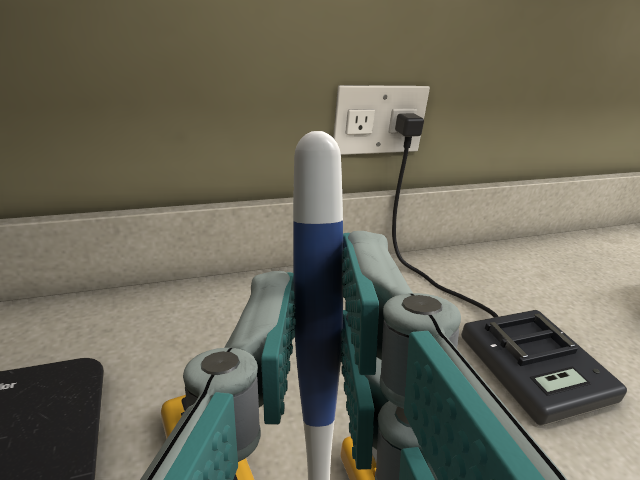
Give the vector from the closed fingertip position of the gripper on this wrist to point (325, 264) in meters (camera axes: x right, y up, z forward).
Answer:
(0.002, 0.017, 0.002)

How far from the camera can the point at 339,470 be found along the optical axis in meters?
0.343

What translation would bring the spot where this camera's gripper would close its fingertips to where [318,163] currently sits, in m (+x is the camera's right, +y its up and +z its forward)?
(0.000, 0.045, -0.005)

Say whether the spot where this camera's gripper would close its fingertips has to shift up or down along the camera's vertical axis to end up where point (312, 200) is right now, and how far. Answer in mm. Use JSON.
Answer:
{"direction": "up", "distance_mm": 35}

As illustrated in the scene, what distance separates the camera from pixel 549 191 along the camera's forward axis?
0.663 m

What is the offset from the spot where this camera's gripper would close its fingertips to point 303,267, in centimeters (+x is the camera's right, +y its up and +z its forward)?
(-0.4, 1.6, 0.3)

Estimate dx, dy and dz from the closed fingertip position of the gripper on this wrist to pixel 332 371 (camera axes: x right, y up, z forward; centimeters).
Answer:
(0.4, -1.7, 1.4)

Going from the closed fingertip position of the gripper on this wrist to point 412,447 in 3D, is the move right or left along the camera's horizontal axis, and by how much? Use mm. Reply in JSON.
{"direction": "right", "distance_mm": 19}

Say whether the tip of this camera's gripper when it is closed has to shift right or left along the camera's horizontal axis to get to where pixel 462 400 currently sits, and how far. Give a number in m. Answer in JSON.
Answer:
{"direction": "right", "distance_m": 0.020}

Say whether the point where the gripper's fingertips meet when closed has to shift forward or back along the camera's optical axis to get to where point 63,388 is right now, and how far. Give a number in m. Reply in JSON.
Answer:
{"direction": "forward", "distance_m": 0.238}

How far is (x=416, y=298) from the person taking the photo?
91 millimetres

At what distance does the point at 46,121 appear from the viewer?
426mm

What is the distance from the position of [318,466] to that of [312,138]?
0.112 meters

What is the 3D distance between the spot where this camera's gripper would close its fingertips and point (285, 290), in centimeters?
1.3

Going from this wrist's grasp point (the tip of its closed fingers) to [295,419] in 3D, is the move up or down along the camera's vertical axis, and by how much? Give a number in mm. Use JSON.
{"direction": "down", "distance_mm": 126}

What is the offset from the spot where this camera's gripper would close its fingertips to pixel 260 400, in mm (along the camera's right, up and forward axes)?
(-14, -14, -20)

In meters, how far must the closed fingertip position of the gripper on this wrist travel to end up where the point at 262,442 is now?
0.271

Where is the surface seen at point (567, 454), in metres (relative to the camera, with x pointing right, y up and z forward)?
(0.202, -0.175, 0.370)
